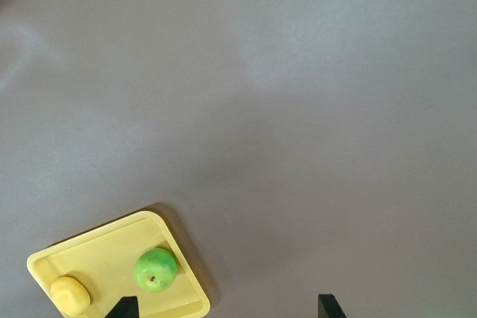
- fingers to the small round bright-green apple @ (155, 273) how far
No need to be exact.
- 44 centimeters.
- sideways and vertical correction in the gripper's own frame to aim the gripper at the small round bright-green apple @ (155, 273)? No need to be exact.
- 16 centimeters left; 14 centimeters down.
